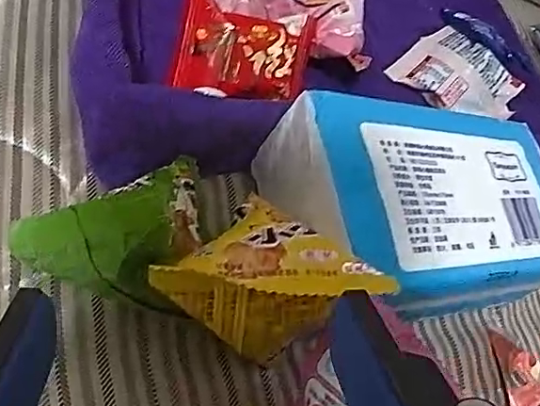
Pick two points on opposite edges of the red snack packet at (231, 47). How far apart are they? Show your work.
Actual span ≈ 6.2 cm
Edge pixels: (179, 36), (305, 63)
Apparent span = √((305 - 179)² + (63 - 36)²) = 129 px
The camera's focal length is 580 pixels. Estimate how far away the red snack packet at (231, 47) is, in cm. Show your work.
Depth = focal length × actual span / apparent span = 580 × 6.2 / 129 = 27.9 cm
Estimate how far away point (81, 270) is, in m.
0.187
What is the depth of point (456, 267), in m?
0.207
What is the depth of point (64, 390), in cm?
18.7
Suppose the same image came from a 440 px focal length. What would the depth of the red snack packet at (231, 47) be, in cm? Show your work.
Depth = focal length × actual span / apparent span = 440 × 6.2 / 129 = 21.1 cm
